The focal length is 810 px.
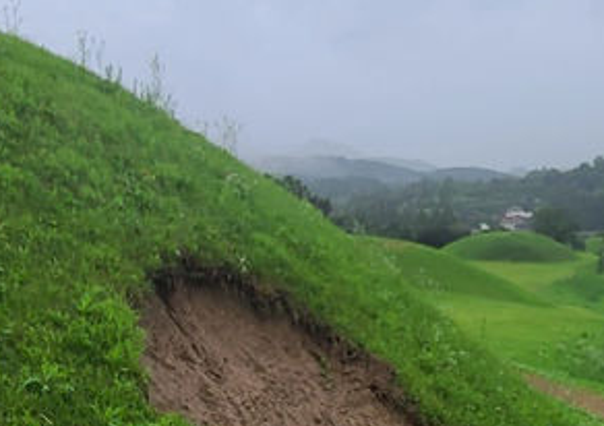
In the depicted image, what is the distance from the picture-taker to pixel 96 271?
432 inches

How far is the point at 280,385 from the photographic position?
39.0ft

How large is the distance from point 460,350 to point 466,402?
2.19 metres

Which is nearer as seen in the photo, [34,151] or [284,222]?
[34,151]

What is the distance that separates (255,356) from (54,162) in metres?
4.36

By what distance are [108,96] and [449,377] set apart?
9.97 meters

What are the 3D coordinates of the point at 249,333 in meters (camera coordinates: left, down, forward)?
(0.78, 1.90, 12.71)

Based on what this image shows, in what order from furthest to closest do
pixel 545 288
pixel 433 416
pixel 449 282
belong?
pixel 545 288 > pixel 449 282 > pixel 433 416

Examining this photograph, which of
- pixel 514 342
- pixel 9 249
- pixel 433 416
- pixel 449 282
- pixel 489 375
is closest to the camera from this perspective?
pixel 9 249

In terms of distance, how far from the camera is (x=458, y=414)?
12.7 m

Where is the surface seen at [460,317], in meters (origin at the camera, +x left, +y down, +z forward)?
(-7.74, 5.11, 38.38)

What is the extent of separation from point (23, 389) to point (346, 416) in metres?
5.09

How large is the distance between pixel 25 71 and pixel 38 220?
611 cm

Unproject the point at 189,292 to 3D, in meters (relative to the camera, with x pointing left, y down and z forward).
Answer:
(1.65, 1.22, 12.50)

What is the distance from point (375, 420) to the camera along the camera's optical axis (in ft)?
39.9

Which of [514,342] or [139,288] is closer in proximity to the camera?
[139,288]

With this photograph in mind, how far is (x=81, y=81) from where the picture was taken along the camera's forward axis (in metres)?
18.5

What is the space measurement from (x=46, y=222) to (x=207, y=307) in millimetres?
2588

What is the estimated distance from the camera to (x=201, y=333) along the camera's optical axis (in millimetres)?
11864

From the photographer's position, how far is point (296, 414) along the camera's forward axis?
37.6ft

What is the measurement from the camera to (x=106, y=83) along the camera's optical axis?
19.8 metres

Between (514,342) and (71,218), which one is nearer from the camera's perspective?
(71,218)

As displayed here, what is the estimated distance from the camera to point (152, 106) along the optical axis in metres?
20.3
